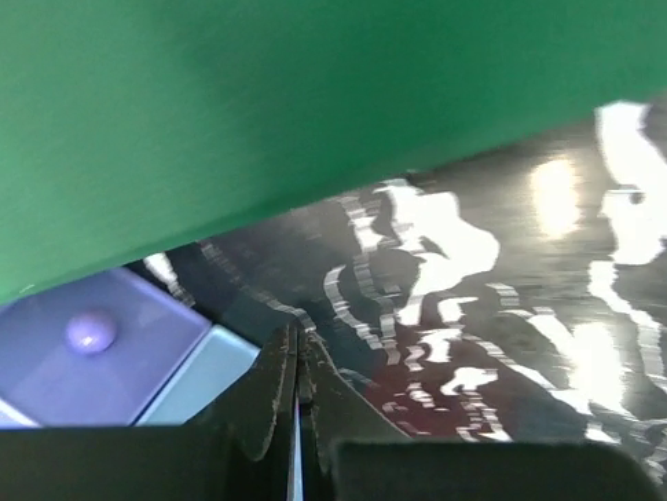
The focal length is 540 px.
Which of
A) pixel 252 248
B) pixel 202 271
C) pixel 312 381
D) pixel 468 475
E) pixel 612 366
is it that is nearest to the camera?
pixel 468 475

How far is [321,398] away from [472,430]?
0.486ft

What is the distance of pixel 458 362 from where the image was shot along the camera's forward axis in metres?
0.20

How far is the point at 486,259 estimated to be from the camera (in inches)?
6.53

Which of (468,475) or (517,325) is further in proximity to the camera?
(517,325)

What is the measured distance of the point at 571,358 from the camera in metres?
0.18

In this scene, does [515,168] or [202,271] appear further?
[202,271]

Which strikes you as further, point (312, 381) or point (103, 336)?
point (103, 336)

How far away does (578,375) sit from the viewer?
180 millimetres

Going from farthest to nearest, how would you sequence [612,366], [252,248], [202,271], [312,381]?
1. [202,271]
2. [252,248]
3. [612,366]
4. [312,381]

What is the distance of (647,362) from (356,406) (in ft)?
0.39

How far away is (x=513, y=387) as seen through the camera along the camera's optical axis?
19.5 cm

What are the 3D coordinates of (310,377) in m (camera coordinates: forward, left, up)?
(0.102, 0.005, -0.024)

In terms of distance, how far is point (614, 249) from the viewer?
0.487 feet

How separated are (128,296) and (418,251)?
13.3cm

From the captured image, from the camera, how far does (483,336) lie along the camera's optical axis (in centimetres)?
18.5

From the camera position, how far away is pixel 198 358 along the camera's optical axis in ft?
0.74

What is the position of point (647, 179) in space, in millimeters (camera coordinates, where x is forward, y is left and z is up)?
(134, -76, 17)

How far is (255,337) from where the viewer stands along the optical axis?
23.8cm

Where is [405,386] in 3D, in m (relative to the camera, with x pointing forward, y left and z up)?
(0.218, -0.029, -0.055)

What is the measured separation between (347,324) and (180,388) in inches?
2.88

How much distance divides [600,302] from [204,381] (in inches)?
5.93

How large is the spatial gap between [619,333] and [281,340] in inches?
4.14
